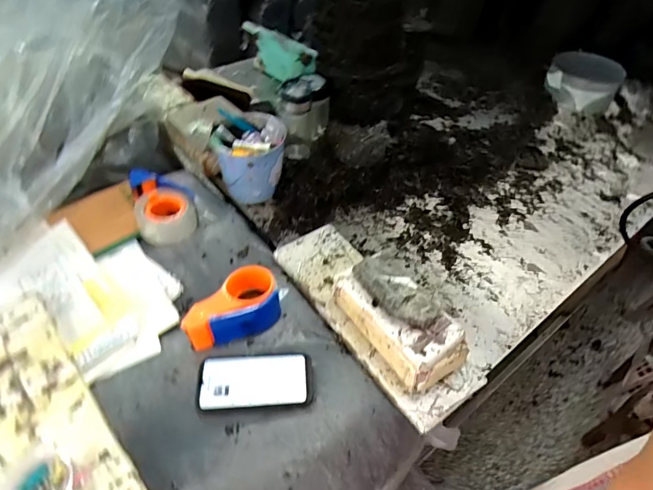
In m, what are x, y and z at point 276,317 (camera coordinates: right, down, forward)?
(-0.082, 0.118, 0.667)

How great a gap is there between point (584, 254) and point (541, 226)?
98 mm

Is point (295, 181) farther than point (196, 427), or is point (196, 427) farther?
point (295, 181)

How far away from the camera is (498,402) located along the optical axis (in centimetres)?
130.4

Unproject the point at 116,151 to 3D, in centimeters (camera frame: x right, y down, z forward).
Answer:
(-46.1, -20.6, 89.9)

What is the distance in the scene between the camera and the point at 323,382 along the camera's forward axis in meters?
0.61

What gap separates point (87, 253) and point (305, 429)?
0.49 meters

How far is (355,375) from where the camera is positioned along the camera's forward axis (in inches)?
24.66

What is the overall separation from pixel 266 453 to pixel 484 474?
2.930 ft

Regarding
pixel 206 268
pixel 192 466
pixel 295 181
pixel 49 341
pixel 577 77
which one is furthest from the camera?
pixel 577 77

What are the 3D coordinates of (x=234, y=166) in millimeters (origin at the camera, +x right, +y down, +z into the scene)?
(-186, -159, 829)

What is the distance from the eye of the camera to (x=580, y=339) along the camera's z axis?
4.766ft

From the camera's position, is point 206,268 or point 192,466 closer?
point 192,466

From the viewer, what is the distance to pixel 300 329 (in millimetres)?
671

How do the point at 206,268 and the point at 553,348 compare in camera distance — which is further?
the point at 553,348

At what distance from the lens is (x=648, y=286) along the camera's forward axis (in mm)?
1436

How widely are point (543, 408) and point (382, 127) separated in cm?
103.5

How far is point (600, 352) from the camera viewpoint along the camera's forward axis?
1.41 m

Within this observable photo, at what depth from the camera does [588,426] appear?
1248 millimetres

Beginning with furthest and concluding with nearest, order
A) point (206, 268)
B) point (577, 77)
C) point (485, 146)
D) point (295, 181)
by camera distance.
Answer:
1. point (577, 77)
2. point (485, 146)
3. point (295, 181)
4. point (206, 268)

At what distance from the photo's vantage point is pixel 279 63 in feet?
3.90

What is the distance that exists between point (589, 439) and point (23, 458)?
1.40m

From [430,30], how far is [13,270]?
1.11m
